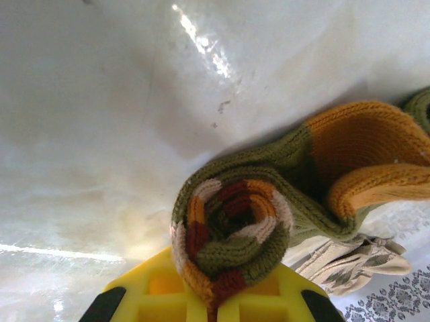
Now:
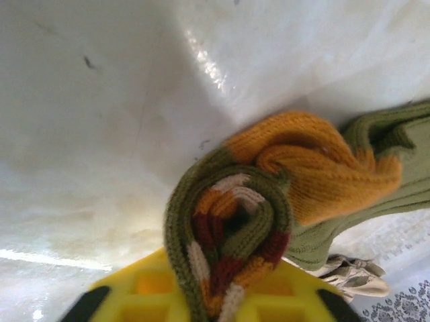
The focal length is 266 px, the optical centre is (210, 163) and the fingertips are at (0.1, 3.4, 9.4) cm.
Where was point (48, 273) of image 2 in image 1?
[60, 261]
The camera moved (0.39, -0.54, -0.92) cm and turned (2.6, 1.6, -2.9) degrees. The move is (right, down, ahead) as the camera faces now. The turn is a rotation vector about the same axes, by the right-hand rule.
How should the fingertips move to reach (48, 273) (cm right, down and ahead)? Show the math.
Same point in image 1: (60, 261)
Lens distortion: small
With the camera's turn undone = (60, 261) rotated by (-2.6, -1.6, 2.9) degrees = (42, 268)
Disparity in x = 42 - 48 = -6 px, too small to triangulate
Depth by eye: about 9.6 cm
Right of the camera: about -6.0 cm
Down from the camera: about 4.0 cm
Offset = (right, down, depth) - fingertips = (-6.0, 4.0, 9.6) - (0.1, 3.4, 9.4) = (-6.1, 0.6, 0.2) cm
Is that point where the fingertips would close? no
